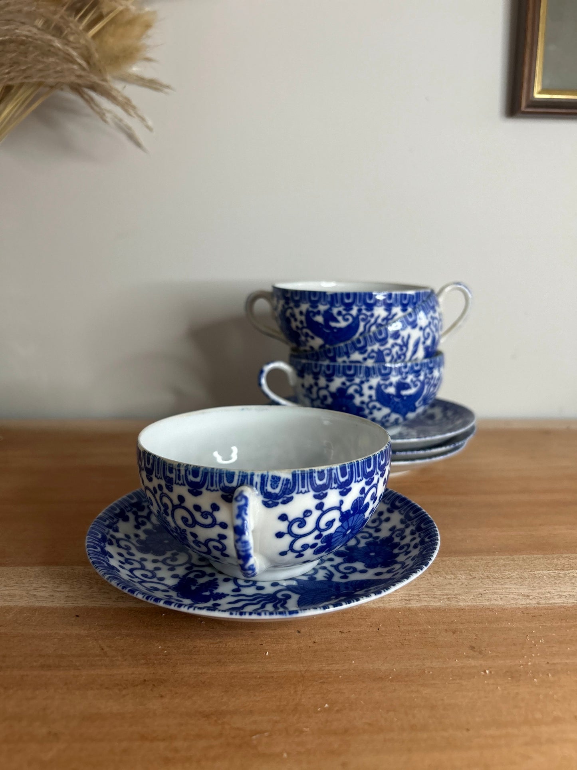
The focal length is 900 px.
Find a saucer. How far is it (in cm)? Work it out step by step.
Position in the image: (246, 600)
Edge pixels: (92, 563), (434, 557)
Size in the image = √((434 - 92)² + (563 - 557)²) = 342 px
Actual size ≈ 14.1 cm
Distance from the camera = focal length × actual size / size in the image = 900 × 14.1 / 342 = 37.1 cm
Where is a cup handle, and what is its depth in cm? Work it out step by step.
Position in the image: (244, 529)
Edge pixels: (243, 486), (248, 578)
Size in the image = √((248 - 243)² + (578 - 486)²) = 92 px
Actual size ≈ 3.5 cm
Distance from the camera = focal length × actual size / size in the image = 900 × 3.5 / 92 = 34.2 cm
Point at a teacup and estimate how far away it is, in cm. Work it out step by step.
Position in the image: (262, 483)
Edge pixels: (142, 483), (385, 483)
Size in the image = 385 - 142 = 243 px
Actual size ≈ 9.6 cm
Distance from the camera = focal length × actual size / size in the image = 900 × 9.6 / 243 = 35.6 cm
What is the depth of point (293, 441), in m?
0.432
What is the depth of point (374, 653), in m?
0.335
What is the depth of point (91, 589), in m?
0.373
